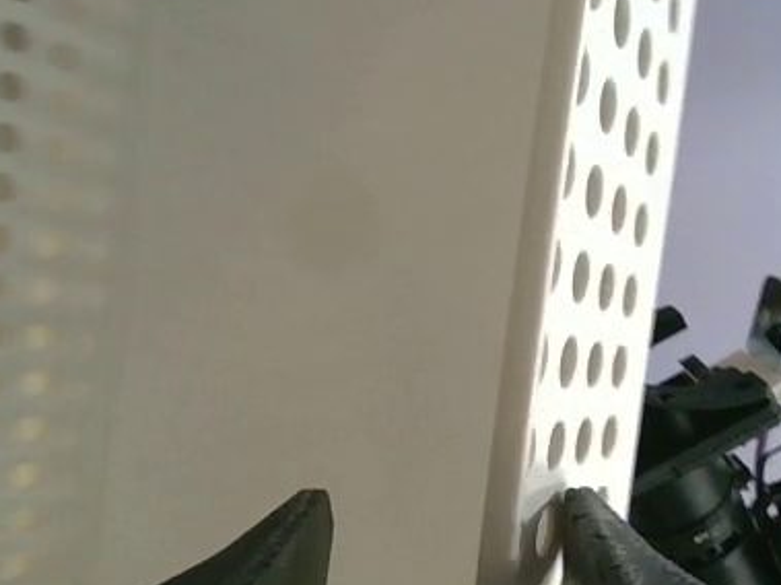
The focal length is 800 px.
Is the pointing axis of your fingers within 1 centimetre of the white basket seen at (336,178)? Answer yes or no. No
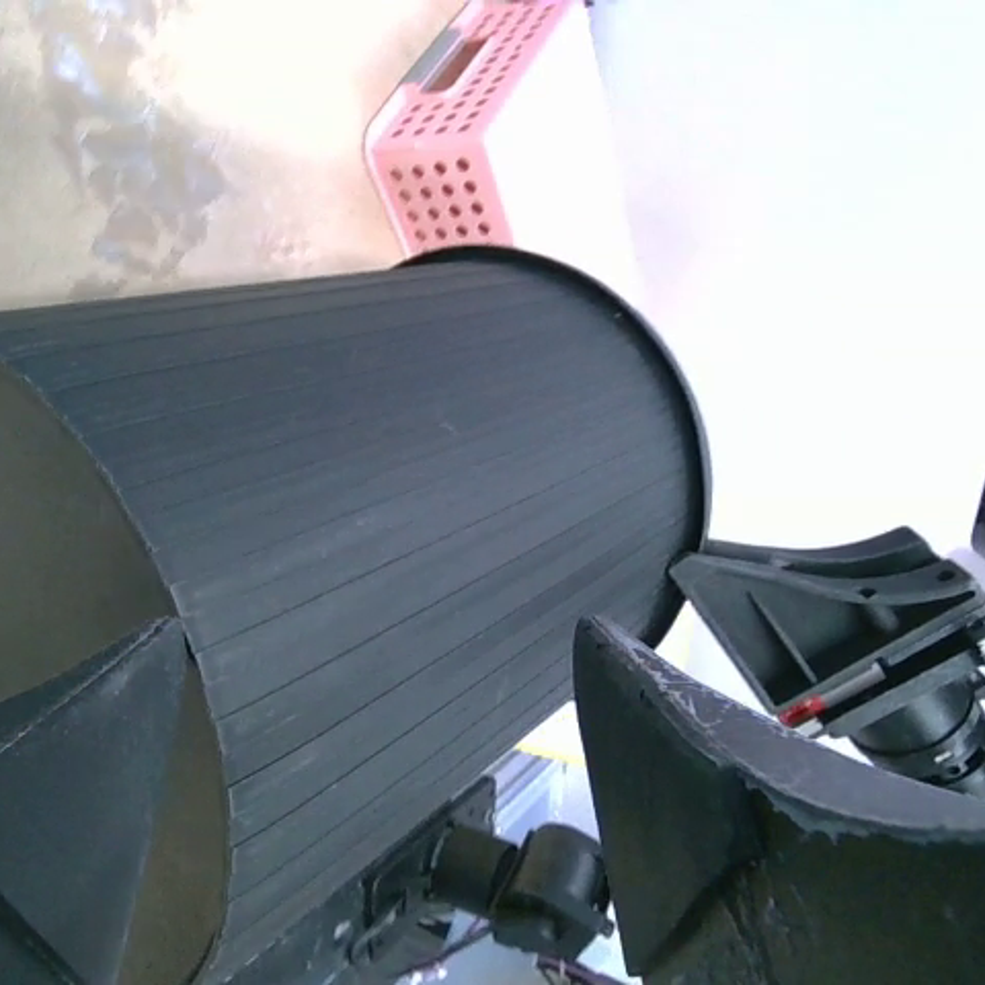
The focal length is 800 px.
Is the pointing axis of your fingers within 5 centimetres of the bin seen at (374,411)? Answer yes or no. Yes
